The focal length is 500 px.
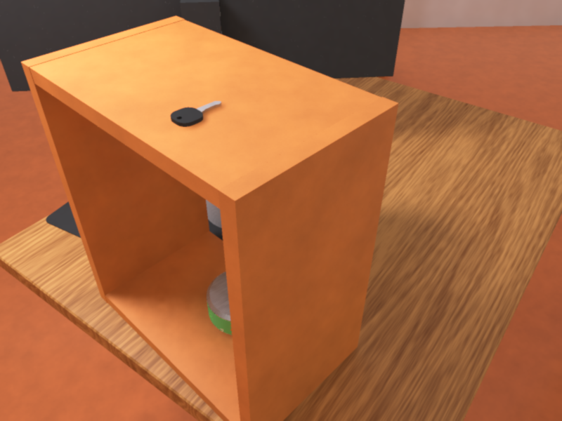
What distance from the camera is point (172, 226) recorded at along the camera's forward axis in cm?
67.3

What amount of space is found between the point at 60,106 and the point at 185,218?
24.5cm

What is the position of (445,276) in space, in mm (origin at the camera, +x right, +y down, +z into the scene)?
(226, 91, 689)

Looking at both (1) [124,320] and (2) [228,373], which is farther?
(1) [124,320]

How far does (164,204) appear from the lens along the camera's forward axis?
25.35 inches

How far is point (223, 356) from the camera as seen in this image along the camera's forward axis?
0.57m

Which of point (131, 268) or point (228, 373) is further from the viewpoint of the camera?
point (131, 268)

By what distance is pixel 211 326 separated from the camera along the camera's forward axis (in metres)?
0.60

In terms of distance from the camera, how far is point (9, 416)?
1275 mm

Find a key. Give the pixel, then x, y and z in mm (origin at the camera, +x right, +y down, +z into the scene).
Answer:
(192, 114), at (-66, -71, 373)

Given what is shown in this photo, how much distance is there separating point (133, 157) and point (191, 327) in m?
0.21

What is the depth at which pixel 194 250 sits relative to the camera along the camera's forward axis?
2.305 ft

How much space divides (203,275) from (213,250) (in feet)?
0.15

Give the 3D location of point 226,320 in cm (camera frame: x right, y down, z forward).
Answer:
(-6.2, 12.5, 57.3)

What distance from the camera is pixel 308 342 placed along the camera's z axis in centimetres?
48.1

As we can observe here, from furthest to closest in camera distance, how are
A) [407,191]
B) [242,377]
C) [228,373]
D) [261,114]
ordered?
[407,191], [228,373], [242,377], [261,114]

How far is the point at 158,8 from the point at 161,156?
48.6cm

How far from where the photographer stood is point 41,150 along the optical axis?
2226 millimetres
